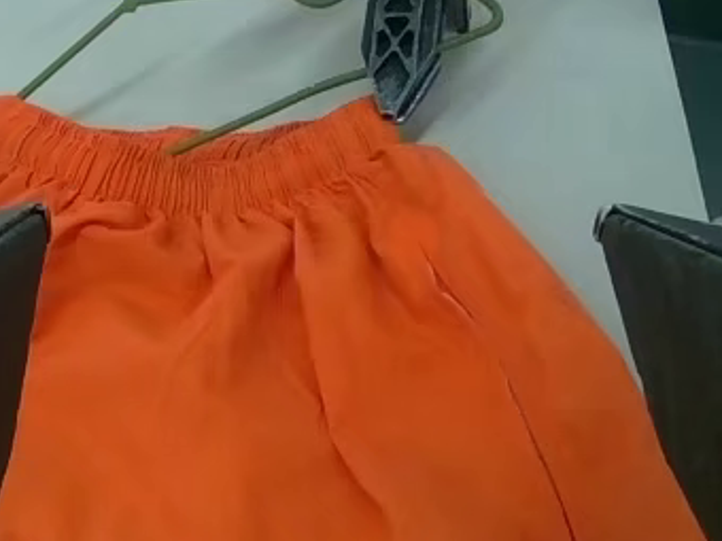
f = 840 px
Question: Which one is more in the foreground, the point at (510, 518) or the point at (396, 172)? Reply in plain English.
Answer: The point at (510, 518) is closer.

Question: distance from camera to the point at (47, 134)? I need it in inches. Reply in plain English.
Answer: 13.9 inches from the camera.

Question: Is it the case that the point at (500, 491) is closer to the camera than the point at (404, 211)? (yes/no)
Answer: Yes.

Question: Are the camera and the point at (7, 355) separated by more than 1 inch? (yes/no)
Answer: Yes.

Question: What's the range from the camera to the point at (519, 268)? I need it in inches. Reply in plain English.
Answer: I'd say 11.5 inches.

Question: What's the length of the vector from the point at (7, 355) to the point at (396, 172)? I need it in inches. Reply in plain English.
Answer: It's about 9.7 inches.

